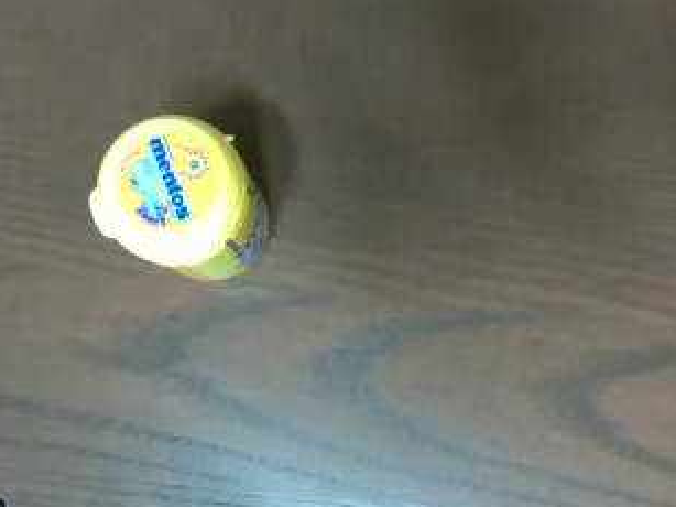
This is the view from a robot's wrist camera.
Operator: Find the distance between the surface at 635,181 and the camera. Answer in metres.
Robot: Roughly 0.351 m
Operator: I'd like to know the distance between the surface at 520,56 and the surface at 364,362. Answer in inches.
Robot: Roughly 6.7 in
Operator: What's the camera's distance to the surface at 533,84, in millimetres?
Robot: Roughly 360 mm
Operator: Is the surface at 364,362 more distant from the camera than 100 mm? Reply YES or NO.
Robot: YES
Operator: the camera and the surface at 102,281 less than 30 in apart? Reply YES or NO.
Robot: YES
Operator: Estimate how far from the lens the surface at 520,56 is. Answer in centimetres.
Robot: Roughly 36.2 cm
